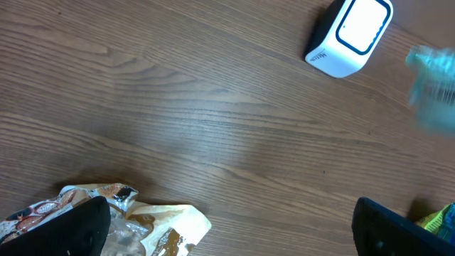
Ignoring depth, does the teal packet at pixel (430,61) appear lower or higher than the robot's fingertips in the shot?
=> The teal packet at pixel (430,61) is higher in the shot.
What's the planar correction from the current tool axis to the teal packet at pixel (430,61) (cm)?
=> The alignment correction needed for the teal packet at pixel (430,61) in the gripper frame is 14 centimetres to the right and 4 centimetres up.
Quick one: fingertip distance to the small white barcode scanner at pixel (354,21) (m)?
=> About 0.39 metres from the small white barcode scanner at pixel (354,21).
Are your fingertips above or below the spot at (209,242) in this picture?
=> In the picture, the fingertips are above the spot at (209,242).
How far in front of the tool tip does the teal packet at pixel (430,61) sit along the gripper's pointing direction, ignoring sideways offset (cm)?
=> The teal packet at pixel (430,61): 10 centimetres.
